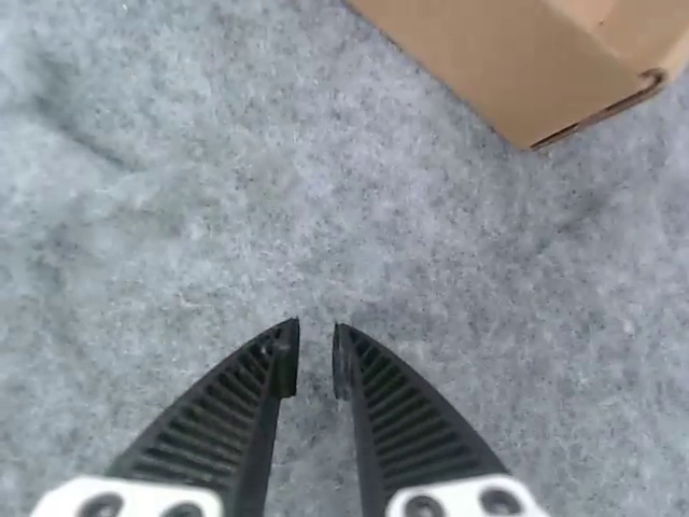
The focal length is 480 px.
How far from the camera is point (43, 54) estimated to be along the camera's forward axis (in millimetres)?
135

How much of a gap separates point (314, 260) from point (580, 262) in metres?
0.084

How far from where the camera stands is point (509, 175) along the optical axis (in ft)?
0.499

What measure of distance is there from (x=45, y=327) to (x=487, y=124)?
141 mm

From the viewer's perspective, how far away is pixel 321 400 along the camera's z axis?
0.139m

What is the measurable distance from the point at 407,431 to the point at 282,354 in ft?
0.113

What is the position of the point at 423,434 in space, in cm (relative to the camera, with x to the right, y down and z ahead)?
(1.3, 3.3, 9.1)

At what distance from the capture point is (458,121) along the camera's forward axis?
0.153 meters

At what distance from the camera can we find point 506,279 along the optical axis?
14.9 centimetres

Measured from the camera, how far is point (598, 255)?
0.510 feet

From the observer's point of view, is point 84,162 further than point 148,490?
Yes

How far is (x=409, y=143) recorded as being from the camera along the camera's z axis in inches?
5.89

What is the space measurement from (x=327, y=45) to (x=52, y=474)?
143 mm

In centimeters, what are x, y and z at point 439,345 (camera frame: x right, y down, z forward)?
(2.5, 2.5, 14.4)

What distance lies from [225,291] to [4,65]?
0.281 ft

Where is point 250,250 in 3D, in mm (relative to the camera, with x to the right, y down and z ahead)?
(-30, -3, 142)

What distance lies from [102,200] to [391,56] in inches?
3.75

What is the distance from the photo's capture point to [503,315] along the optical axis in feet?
0.487

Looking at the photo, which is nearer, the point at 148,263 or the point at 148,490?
the point at 148,490

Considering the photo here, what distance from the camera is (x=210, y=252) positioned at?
0.140m

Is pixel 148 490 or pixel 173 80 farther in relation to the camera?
pixel 173 80
